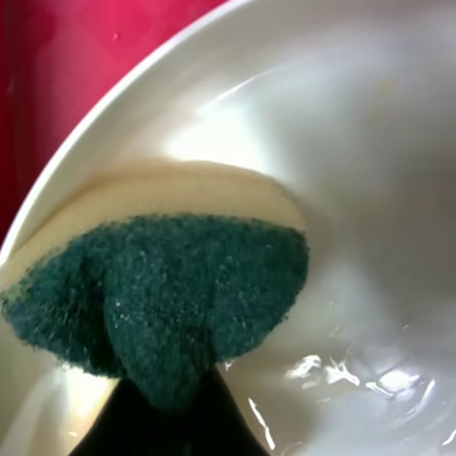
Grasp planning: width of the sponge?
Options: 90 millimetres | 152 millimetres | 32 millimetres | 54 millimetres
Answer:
54 millimetres
